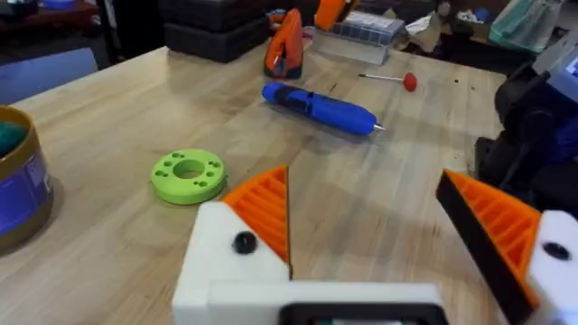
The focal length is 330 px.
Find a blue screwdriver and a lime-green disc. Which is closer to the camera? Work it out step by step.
Blue screwdriver: pixel (321, 106), depth ≈ 53.3 cm
Lime-green disc: pixel (188, 174), depth ≈ 42.4 cm
Compare the depths: 42.4 < 53.3
Answer: lime-green disc
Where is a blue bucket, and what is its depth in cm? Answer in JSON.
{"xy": [18, 195], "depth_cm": 29.5}
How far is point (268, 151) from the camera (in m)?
0.484
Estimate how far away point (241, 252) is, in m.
0.128
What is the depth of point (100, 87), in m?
0.598
